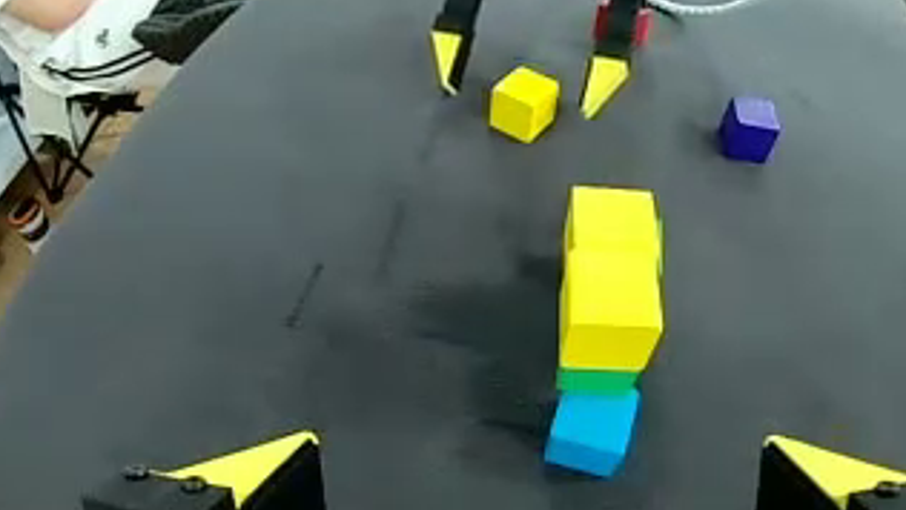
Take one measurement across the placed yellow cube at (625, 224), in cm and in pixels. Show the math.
True size ≈ 3.5 cm
Edge pixels: (567, 215), (661, 230)
Apparent size = √((661 − 567)² + (230 − 215)²) = 95 px
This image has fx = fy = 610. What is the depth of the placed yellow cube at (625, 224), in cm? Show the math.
Depth = focal length × true size ÷ apparent size = 610 × 3.5 ÷ 95 = 22.5 cm
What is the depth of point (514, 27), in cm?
46.6
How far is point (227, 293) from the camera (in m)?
0.281
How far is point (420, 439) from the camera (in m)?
0.246
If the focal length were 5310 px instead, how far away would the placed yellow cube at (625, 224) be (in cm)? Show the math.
Depth = focal length × true size ÷ apparent size = 5310 × 3.5 ÷ 95 = 195.6 cm
